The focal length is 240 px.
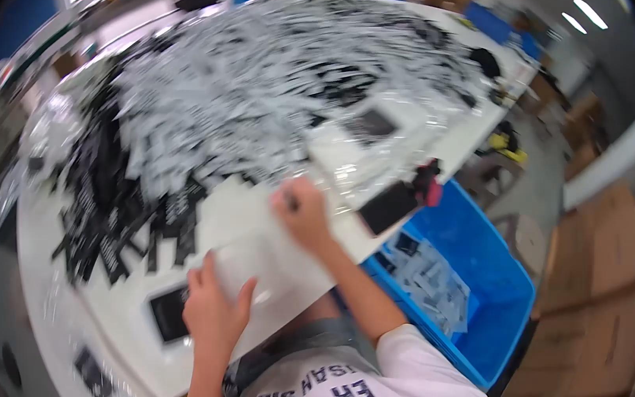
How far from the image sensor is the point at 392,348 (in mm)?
288

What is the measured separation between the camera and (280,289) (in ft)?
1.184

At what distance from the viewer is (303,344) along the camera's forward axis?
44.1cm

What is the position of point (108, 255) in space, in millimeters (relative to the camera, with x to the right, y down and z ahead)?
(-399, 101, 323)

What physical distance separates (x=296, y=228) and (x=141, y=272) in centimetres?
31.5

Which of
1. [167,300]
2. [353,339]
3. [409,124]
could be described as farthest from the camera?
[353,339]

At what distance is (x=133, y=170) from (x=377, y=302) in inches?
18.51

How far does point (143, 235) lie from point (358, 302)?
40.2 centimetres

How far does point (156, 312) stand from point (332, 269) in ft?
0.941

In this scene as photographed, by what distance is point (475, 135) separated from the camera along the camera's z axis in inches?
26.25

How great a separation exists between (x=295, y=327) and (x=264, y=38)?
25.89 inches

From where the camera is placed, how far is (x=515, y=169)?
1122 mm

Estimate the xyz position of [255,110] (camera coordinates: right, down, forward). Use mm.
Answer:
(-118, -168, 428)

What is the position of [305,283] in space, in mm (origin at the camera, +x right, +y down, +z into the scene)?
(-20, 141, 383)

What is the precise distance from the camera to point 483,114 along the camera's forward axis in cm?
73.6

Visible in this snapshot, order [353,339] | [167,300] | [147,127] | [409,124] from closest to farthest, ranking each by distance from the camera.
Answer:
[167,300], [147,127], [409,124], [353,339]

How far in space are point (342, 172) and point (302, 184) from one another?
0.118 m

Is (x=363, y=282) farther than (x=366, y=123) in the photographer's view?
No

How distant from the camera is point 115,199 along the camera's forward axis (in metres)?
0.354

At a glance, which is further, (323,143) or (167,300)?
(323,143)

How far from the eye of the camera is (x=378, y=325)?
326 millimetres

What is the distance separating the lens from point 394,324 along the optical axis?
33.1 cm
